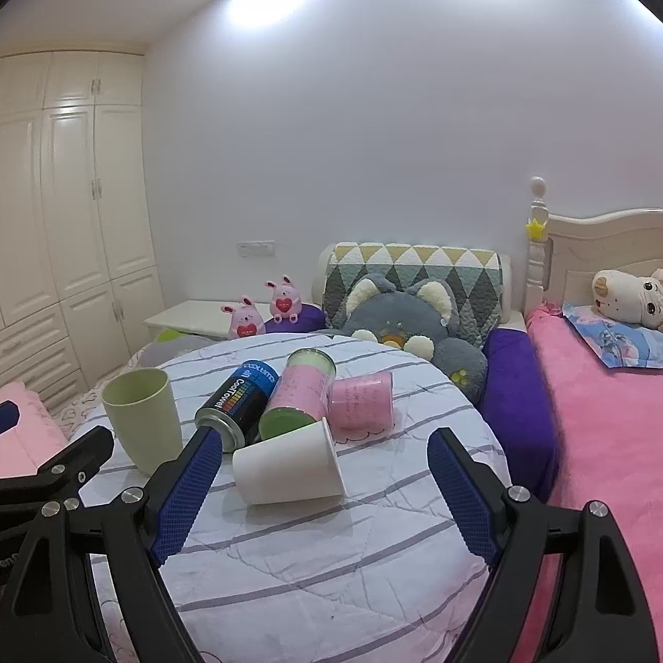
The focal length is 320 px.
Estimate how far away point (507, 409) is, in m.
0.57
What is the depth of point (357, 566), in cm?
19.4
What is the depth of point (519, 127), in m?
0.77
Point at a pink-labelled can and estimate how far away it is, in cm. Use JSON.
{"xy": [361, 404], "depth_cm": 32.6}
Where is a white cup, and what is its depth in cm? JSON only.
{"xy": [293, 466], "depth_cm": 23.6}
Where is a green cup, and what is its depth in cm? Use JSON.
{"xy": [151, 438], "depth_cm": 26.6}
